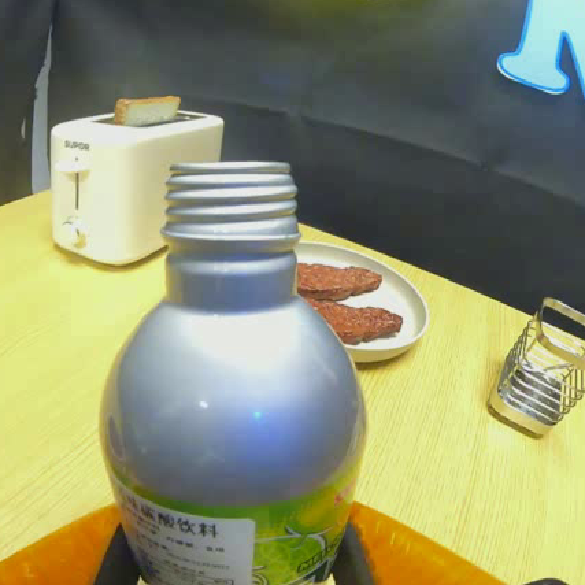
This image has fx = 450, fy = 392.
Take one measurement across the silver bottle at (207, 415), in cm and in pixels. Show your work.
Actual size ≈ 5.6 cm
Edges: (103, 415), (365, 415)
Size in pixels = 365 - 103 = 262 px
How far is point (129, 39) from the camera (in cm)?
72.8
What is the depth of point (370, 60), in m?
0.544
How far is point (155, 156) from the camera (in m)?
0.444
